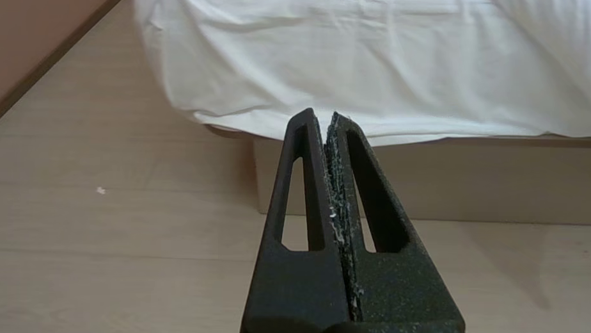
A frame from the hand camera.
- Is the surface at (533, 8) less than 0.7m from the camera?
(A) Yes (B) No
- (A)
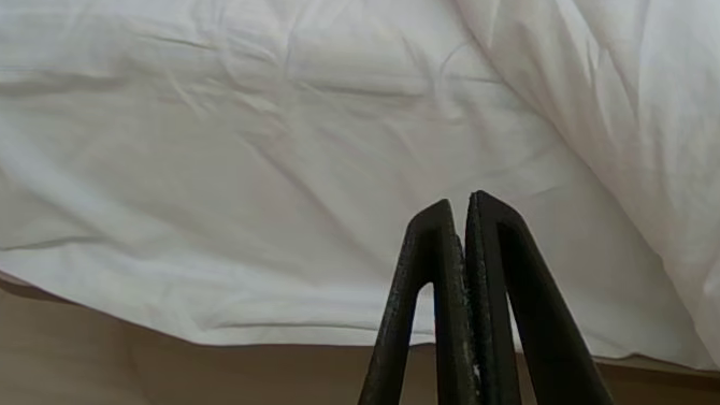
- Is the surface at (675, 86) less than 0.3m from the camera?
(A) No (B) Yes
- (A)
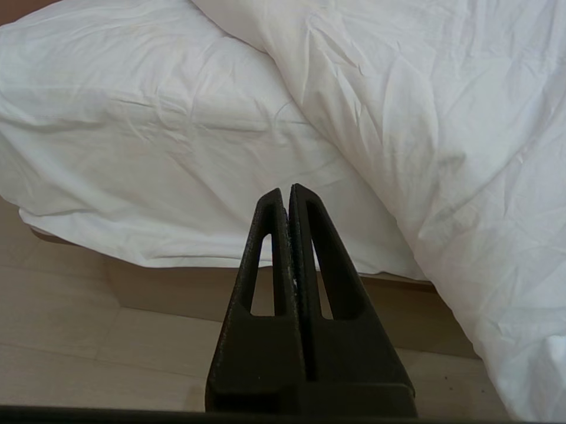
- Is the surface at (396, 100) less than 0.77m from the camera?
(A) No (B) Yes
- (B)
